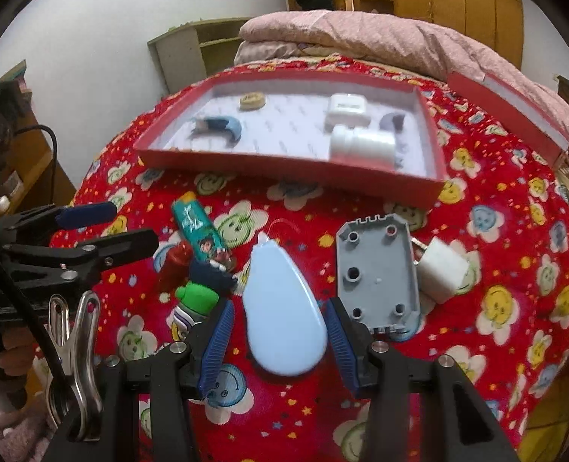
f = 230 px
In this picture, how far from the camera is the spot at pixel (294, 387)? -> The camera is separated from the spot at pixel (294, 387) by 102 millimeters.
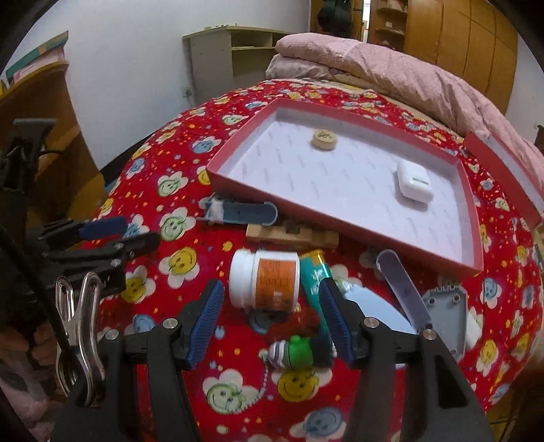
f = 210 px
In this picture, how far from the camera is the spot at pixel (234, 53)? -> The camera is separated from the spot at pixel (234, 53) by 1018 millimeters.
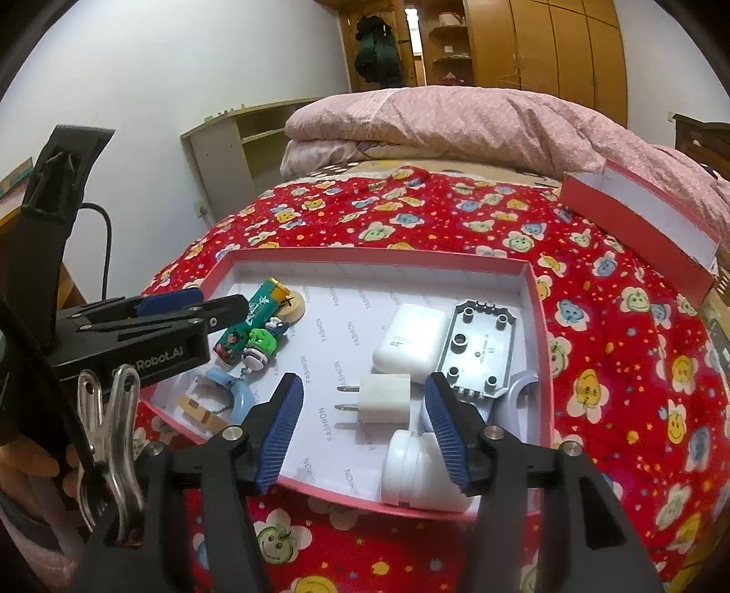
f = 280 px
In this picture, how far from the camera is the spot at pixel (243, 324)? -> The camera is separated from the spot at pixel (243, 324) by 207 millimeters.
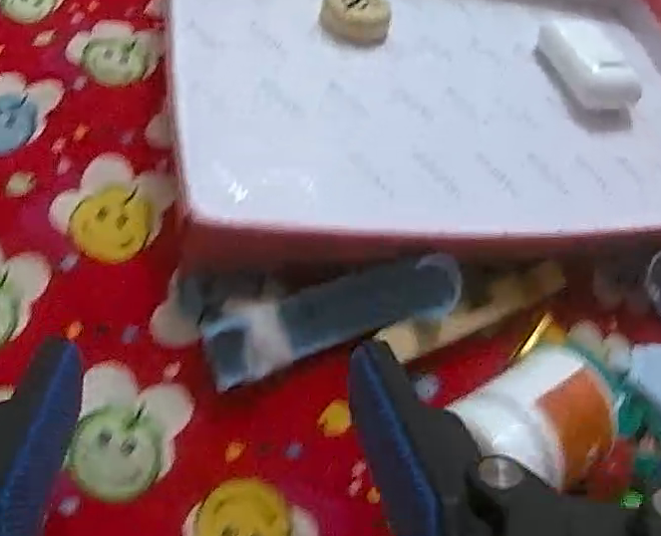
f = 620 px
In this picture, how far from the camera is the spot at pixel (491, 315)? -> The camera is separated from the spot at pixel (491, 315) by 192 millimeters.
